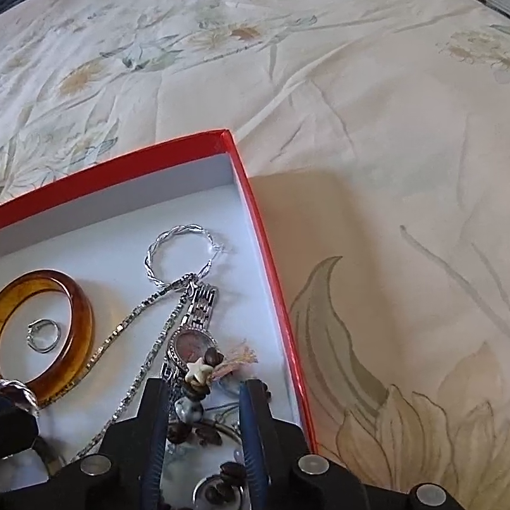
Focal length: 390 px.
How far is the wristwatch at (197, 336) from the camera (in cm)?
17.7
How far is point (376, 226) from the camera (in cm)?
16.8
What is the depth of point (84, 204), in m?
0.22
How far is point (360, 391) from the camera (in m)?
0.14
